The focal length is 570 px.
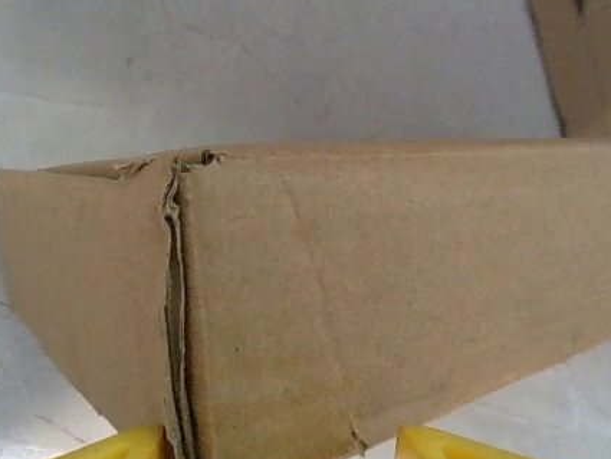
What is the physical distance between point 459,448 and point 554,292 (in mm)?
65

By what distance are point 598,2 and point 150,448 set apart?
0.457 metres

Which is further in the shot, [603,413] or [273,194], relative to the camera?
[603,413]

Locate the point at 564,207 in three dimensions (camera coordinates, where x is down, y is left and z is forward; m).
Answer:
(-0.005, -0.061, 0.135)

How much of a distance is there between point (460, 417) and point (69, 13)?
1.069 ft

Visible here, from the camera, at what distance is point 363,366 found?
0.317ft

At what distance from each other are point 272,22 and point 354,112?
0.066m

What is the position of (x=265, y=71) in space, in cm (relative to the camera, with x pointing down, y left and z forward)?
(-7.9, 2.0, 28.5)

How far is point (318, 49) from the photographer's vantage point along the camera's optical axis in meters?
0.301

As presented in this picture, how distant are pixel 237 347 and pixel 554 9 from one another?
0.401 meters

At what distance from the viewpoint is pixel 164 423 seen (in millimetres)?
85

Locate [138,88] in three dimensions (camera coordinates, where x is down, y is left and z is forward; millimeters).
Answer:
(-63, 75, 252)

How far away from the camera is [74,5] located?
0.773 feet

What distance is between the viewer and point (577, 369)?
0.436m

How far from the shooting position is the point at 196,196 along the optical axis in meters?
0.077

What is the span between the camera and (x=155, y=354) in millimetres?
84

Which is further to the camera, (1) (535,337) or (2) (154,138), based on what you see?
(2) (154,138)

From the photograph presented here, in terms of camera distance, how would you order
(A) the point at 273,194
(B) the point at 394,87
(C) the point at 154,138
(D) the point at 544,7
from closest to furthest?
(A) the point at 273,194 → (C) the point at 154,138 → (B) the point at 394,87 → (D) the point at 544,7

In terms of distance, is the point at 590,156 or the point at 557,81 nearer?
the point at 590,156

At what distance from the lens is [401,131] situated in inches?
13.12

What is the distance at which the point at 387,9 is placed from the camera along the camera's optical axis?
323 mm

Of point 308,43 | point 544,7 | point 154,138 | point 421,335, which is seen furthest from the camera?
point 544,7
